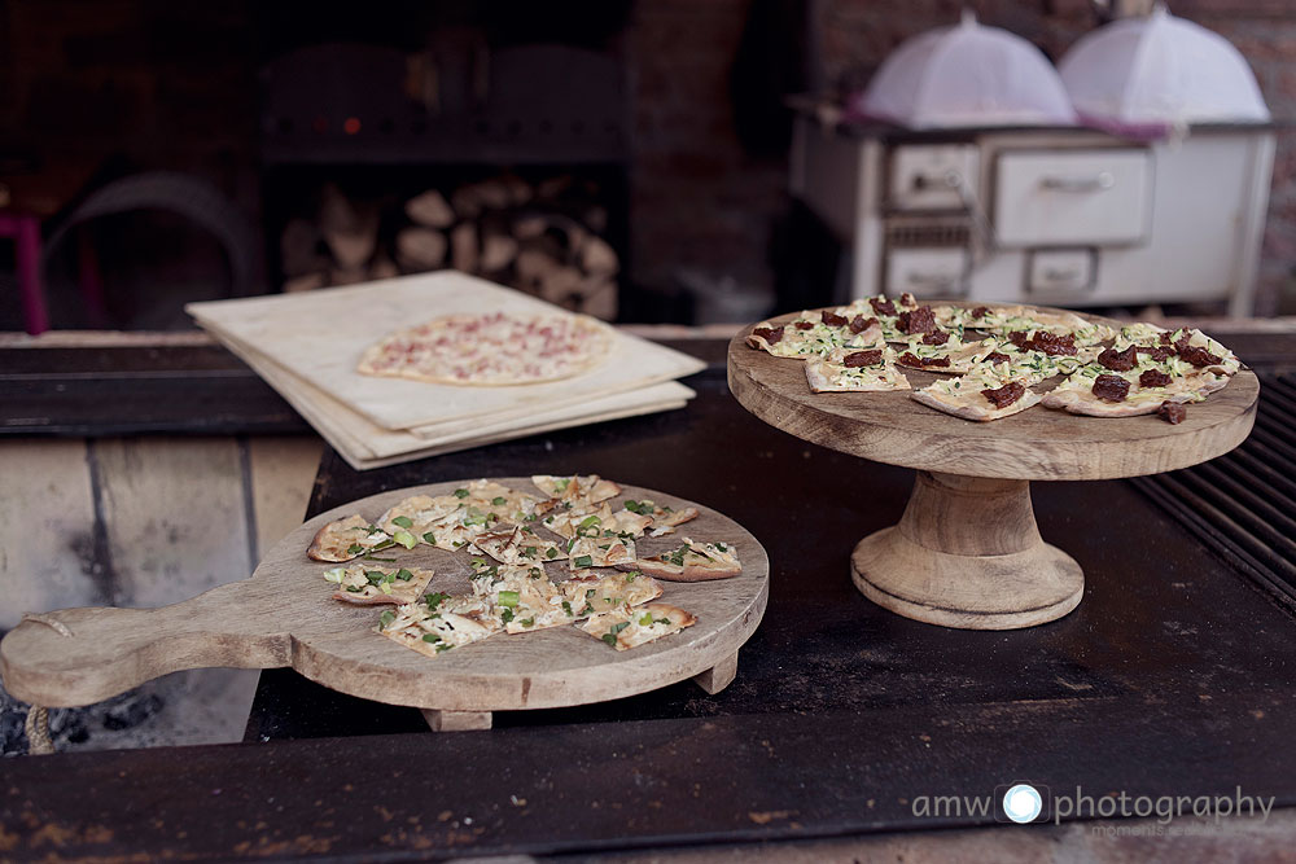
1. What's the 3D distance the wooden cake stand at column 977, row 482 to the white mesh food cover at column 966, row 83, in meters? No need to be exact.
approximately 1.72 m
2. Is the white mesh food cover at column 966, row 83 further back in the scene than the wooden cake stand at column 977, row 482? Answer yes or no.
yes
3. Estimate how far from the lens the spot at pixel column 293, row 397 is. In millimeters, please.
approximately 1746 mm
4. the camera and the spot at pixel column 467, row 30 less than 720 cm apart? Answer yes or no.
yes
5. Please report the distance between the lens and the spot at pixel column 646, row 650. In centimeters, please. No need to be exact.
approximately 124 cm
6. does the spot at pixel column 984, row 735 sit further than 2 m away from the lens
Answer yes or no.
no
